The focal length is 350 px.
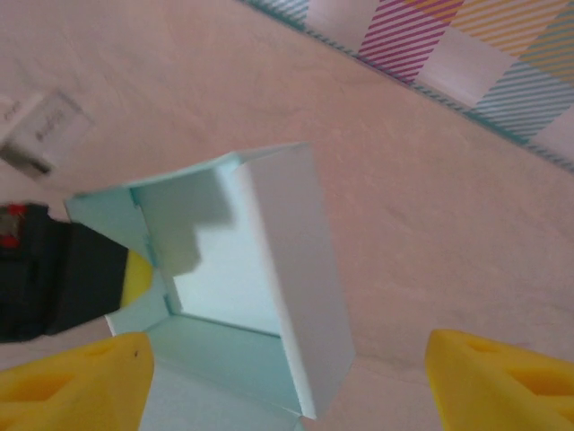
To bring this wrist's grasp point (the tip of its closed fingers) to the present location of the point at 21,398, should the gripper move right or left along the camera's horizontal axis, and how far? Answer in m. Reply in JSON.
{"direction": "left", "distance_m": 0.053}

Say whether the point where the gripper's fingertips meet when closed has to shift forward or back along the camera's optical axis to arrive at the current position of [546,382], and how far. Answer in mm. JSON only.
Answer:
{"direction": "back", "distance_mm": 23}

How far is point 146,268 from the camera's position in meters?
0.23

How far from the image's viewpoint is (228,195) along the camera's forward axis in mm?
189

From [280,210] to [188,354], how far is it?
0.12 meters

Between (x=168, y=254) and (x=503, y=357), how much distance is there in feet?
0.67

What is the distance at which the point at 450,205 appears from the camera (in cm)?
40.4

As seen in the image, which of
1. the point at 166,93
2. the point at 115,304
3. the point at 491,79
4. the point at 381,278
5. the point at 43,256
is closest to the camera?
the point at 43,256

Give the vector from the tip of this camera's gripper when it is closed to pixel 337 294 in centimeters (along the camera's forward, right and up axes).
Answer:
(6.2, 2.3, 0.1)

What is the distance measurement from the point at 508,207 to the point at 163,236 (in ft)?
1.29

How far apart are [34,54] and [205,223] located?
1.202 ft

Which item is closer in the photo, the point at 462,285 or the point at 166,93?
the point at 462,285

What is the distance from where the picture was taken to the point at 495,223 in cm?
40.3

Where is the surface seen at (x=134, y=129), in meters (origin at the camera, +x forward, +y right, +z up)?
(0.382, -0.161, 0.095)

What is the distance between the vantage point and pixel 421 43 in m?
0.44

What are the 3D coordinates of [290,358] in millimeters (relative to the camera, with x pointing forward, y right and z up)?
(129, 3, -52)

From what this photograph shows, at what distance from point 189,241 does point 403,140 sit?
0.32 metres

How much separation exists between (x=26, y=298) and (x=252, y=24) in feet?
1.44

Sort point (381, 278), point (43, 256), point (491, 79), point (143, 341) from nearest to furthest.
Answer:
point (143, 341) → point (43, 256) → point (381, 278) → point (491, 79)

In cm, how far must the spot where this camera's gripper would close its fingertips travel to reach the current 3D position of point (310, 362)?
4.6

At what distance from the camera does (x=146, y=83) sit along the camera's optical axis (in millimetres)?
410

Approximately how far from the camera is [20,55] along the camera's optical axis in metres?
0.40

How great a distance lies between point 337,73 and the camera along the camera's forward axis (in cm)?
46.3

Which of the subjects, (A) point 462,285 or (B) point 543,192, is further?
(B) point 543,192

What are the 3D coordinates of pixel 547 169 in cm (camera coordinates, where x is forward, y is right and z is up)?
(45.0, 34.1, 6.1)

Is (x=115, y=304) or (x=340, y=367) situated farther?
(x=115, y=304)

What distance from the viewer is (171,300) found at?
0.810 ft
